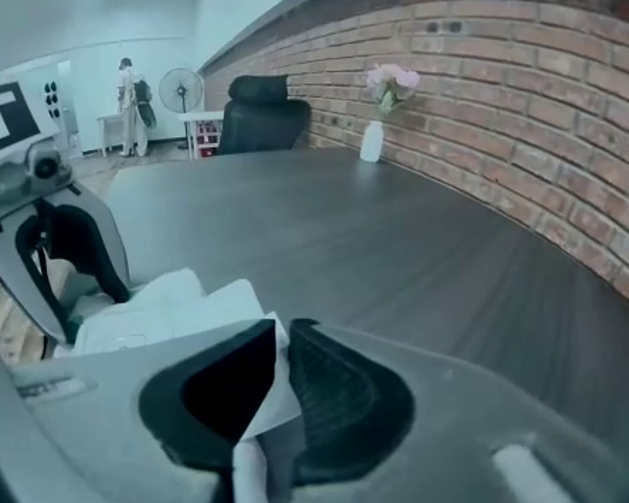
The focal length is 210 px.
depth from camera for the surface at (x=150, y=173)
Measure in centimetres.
about 40.4 cm
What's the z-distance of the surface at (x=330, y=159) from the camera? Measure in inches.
about 25.1 in
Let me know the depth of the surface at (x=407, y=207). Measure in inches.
about 16.5 in
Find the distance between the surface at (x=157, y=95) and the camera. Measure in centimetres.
about 253.7 cm
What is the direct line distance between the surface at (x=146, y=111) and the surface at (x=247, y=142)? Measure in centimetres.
about 327.2 cm
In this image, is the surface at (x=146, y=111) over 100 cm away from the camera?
yes
